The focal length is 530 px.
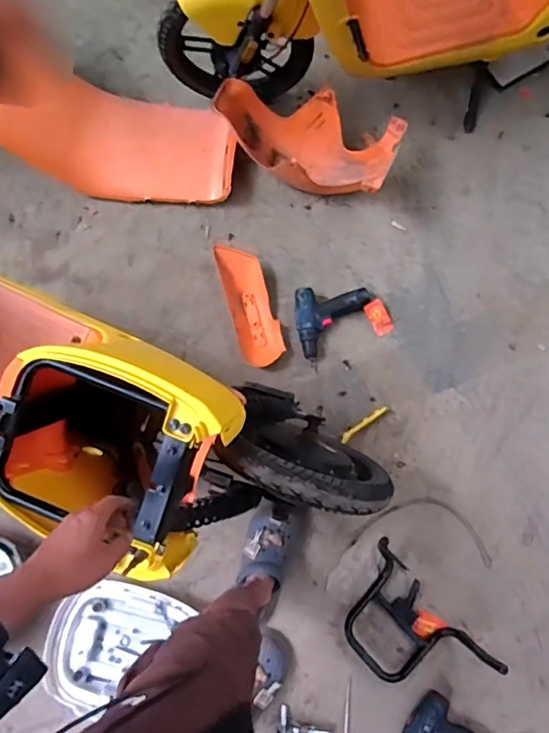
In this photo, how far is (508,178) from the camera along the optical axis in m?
1.40

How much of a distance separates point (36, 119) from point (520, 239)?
4.131 feet

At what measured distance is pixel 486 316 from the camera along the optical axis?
1307 mm

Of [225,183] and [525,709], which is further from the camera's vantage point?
[225,183]

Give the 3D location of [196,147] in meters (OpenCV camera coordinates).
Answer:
(-0.206, -0.579, 1.400)

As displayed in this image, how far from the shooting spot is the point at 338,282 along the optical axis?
4.505ft

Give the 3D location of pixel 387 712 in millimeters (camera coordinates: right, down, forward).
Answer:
(237, 723, 1090)

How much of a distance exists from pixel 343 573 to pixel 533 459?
51.4cm

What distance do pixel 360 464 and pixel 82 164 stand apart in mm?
1059

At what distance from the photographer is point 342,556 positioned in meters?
1.18

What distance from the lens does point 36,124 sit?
4.350 ft

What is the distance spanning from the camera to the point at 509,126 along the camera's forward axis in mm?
1436

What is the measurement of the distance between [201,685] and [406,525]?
0.73 metres

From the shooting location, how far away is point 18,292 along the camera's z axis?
3.603ft

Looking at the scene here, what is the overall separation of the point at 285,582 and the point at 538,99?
143.5cm

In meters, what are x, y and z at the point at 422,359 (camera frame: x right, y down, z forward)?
(0.367, -0.017, 1.294)

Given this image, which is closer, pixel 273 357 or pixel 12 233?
pixel 273 357

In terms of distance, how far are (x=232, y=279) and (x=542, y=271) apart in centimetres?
78.6

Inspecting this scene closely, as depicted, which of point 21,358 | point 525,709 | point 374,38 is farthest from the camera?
point 374,38

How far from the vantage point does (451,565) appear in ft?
3.82

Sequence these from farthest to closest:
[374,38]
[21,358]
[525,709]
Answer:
[374,38] → [525,709] → [21,358]

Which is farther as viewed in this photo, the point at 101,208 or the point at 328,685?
the point at 101,208

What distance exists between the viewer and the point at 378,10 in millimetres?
1277
